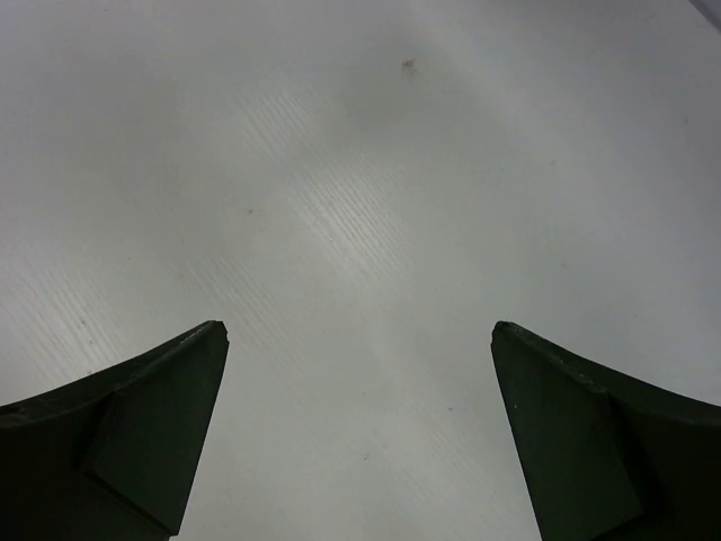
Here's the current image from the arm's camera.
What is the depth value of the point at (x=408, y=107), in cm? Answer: The depth is 35.7 centimetres.
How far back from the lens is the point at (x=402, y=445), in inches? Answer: That's 12.1 inches.
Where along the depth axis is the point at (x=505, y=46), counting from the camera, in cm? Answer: That's 37.6 centimetres.
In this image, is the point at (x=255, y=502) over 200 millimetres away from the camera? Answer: yes
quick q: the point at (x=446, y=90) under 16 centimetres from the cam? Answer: no
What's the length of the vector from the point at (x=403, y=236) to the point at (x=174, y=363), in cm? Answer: Around 24.5 centimetres.
